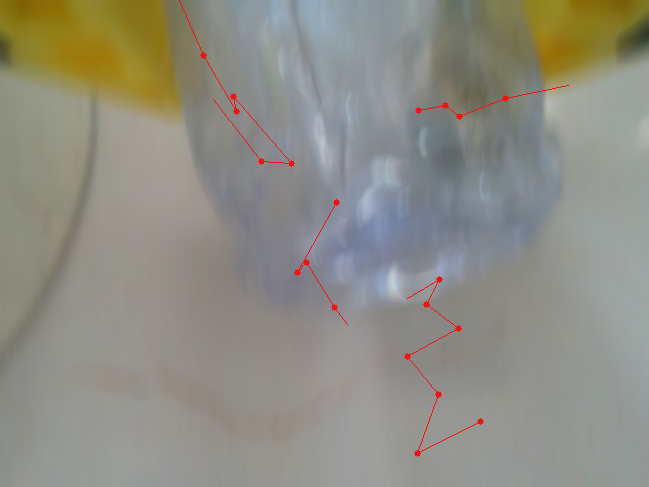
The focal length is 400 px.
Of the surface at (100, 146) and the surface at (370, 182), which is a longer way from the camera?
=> the surface at (100, 146)
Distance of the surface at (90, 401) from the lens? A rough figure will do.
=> Estimated at 0.12 m.
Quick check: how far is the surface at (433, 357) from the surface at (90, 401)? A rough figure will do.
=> 0.10 m
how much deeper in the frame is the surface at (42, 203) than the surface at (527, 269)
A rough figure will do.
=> Something like 0.03 m.
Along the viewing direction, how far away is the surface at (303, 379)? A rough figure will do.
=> Somewhere near 0.11 m.
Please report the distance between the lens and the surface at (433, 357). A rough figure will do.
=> The camera is 0.10 m from the surface at (433, 357).
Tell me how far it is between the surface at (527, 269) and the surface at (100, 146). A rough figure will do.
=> Best guess: 0.15 m.
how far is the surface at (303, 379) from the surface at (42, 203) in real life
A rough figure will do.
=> The distance is about 0.10 m.
